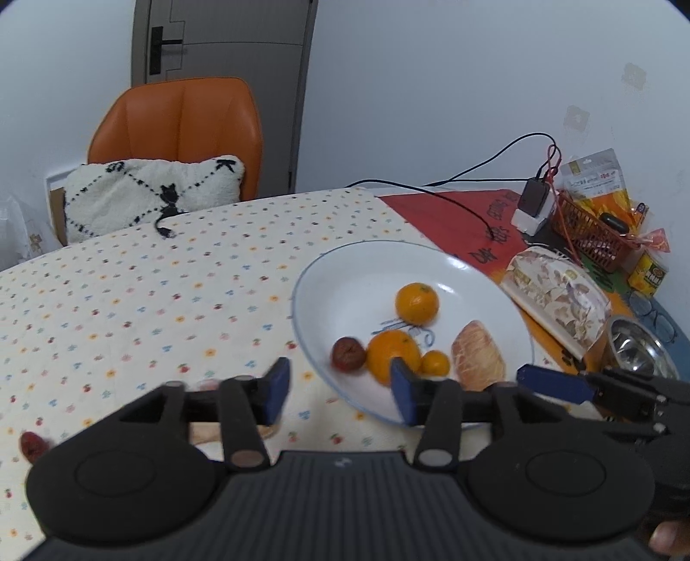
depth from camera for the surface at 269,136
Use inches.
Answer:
The range from the camera to the surface at 269,136 is 61.8 inches.
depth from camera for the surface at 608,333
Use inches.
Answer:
The range from the camera to the surface at 608,333 is 10.0 inches.
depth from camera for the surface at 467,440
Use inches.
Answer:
The range from the camera to the surface at 467,440 is 8.2 inches.
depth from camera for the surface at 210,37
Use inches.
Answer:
The range from the camera to the surface at 210,37 is 41.1 inches.
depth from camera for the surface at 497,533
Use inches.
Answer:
The range from the camera to the surface at 497,533 is 1.4 inches.
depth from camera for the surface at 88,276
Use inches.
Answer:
The range from the camera to the surface at 88,276 is 10.9 inches.
